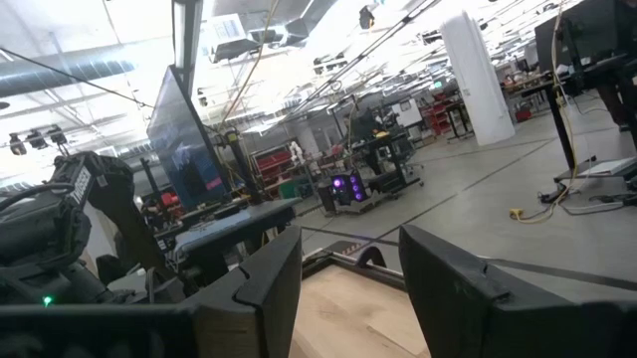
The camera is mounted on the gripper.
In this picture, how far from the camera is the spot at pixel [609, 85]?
2.48 m
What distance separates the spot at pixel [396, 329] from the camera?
0.48 m
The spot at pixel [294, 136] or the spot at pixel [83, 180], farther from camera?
the spot at pixel [294, 136]
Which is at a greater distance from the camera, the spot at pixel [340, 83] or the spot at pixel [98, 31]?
the spot at pixel [340, 83]
